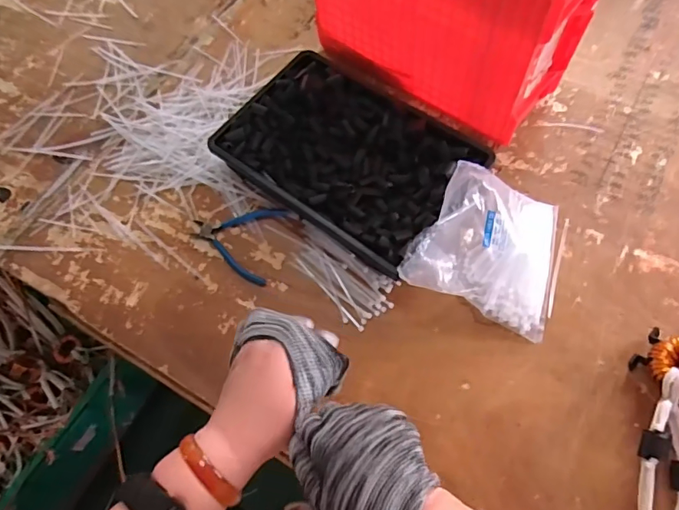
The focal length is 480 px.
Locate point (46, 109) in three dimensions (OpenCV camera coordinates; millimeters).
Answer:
(-520, -258, 858)

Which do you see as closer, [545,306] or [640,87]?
[545,306]

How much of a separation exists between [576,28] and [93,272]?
77.4 cm

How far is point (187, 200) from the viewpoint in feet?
2.52

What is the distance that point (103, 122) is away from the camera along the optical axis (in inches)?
32.79

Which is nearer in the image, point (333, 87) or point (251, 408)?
point (251, 408)

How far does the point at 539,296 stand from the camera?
662 mm

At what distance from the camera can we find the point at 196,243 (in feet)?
2.42

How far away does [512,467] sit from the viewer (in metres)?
0.58

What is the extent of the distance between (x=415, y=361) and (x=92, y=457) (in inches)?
33.85

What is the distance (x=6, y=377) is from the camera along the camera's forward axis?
106.9 centimetres

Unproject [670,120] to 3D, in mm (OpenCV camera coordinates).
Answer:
(535, -218, 781)

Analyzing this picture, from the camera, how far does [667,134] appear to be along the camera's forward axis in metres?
0.77

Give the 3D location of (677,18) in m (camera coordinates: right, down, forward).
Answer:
(0.609, -0.426, 0.869)

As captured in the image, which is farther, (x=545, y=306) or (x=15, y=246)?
(x=15, y=246)

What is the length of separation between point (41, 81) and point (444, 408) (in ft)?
2.95

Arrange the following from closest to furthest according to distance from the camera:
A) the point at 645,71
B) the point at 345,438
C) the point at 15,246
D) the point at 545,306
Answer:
the point at 345,438 < the point at 545,306 < the point at 15,246 < the point at 645,71

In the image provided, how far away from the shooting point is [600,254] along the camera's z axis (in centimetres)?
69.4

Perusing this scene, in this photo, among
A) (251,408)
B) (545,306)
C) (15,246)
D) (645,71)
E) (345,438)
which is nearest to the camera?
(345,438)

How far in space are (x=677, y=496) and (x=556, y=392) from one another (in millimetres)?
160

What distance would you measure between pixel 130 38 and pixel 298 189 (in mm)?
515

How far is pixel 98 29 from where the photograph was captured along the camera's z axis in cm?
94.4

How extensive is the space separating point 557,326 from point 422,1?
47.2 centimetres
